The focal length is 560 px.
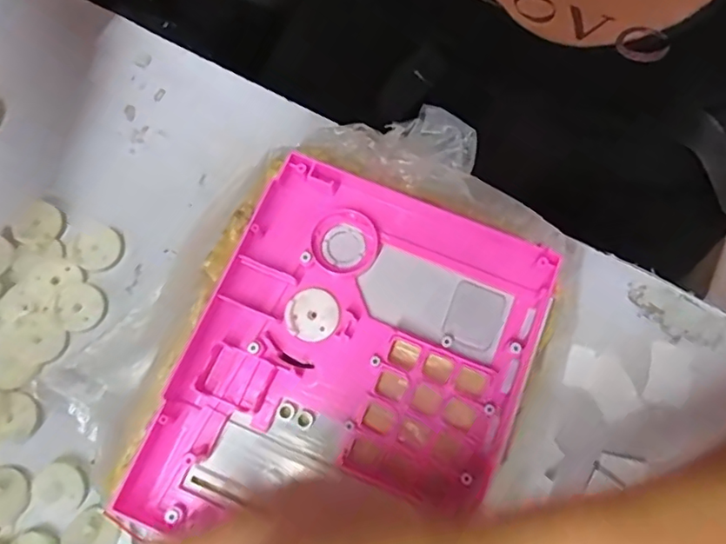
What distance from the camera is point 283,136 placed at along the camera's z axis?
30.0 cm

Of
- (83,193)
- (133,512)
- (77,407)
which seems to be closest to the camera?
(133,512)

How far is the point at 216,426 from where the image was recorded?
238 mm

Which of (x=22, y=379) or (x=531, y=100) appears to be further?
(x=531, y=100)

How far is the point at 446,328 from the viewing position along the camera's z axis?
0.823 feet

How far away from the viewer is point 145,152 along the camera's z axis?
0.302 m

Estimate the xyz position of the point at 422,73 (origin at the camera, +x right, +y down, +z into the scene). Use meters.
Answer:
(0.035, -0.119, 0.323)

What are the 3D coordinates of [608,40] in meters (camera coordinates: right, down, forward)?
(0.099, -0.094, 0.217)

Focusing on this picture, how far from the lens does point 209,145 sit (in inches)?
11.99

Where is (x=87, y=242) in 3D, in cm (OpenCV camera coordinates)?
(-13.9, -1.5, 28.5)

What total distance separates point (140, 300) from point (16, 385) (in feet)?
0.215

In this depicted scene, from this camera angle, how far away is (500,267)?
0.826 feet

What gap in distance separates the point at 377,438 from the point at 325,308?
2.33 inches

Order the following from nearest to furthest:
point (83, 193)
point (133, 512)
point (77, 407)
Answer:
1. point (133, 512)
2. point (77, 407)
3. point (83, 193)

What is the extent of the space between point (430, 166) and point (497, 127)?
0.275 ft

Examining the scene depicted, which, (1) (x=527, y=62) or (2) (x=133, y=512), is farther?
(1) (x=527, y=62)

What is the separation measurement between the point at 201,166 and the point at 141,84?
2.45 inches

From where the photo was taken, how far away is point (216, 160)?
0.303 meters

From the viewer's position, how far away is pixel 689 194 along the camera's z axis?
0.366 m

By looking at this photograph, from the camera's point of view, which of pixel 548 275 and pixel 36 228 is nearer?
pixel 548 275

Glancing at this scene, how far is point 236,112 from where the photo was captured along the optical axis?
0.307 m

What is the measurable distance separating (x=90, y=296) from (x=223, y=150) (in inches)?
3.95

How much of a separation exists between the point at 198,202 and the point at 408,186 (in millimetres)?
116
